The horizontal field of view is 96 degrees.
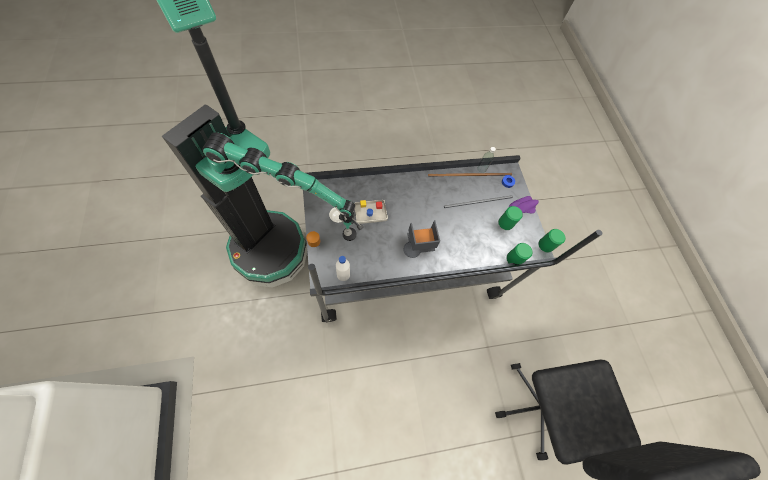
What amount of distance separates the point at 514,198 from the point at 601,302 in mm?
1405

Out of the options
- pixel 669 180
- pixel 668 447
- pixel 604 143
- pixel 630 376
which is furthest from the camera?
pixel 604 143

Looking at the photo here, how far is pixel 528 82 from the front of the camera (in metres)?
3.86

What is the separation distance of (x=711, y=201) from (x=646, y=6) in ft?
6.26

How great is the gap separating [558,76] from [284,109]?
304.5 cm

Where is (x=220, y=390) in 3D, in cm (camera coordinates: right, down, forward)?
(-110.7, 101.9, 236.2)

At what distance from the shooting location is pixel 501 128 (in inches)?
139.64

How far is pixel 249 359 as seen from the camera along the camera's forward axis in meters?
2.46

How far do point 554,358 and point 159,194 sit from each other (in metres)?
3.43

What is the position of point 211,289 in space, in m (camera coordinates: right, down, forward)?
(-1.304, 0.374, 2.637)

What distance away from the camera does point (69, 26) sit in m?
3.64

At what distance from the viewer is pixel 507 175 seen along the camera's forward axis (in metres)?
2.22

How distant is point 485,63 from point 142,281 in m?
3.97

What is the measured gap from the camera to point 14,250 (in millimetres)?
2637

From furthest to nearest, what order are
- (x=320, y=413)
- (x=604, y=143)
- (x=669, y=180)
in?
(x=604, y=143) > (x=669, y=180) > (x=320, y=413)

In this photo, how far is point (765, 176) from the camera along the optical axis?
250.6 cm

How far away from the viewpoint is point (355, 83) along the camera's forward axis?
11.940 ft

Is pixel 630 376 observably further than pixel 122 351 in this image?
Yes

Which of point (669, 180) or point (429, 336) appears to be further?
point (669, 180)

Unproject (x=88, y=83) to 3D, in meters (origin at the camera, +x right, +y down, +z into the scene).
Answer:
(-2.839, -1.503, 3.352)

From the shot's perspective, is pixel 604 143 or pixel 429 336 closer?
pixel 429 336

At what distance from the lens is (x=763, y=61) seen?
8.023 feet

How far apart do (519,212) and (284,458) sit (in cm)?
211.1
